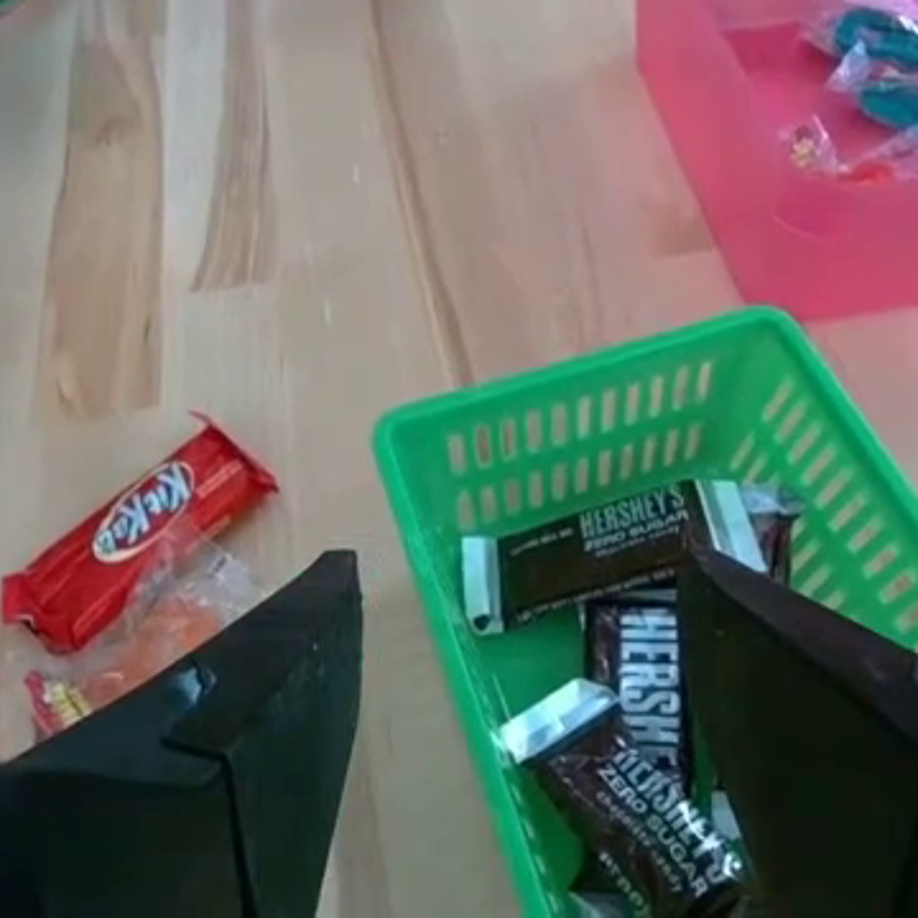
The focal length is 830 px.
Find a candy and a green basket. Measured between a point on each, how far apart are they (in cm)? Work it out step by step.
Candy: at (207, 483), depth ≈ 24.2 cm
Green basket: at (712, 399), depth ≈ 23.0 cm
Difference in the image plane ≈ 14.5 cm
Depth difference = 24.2 - 23.0 = 1.2 cm
Straight-line distance = √(difference in the image plane² + depth difference²) = √(14.5² + 1.2²) = 14.5 cm
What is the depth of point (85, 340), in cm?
29.0
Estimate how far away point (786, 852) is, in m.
0.080
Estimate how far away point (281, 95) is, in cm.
35.9
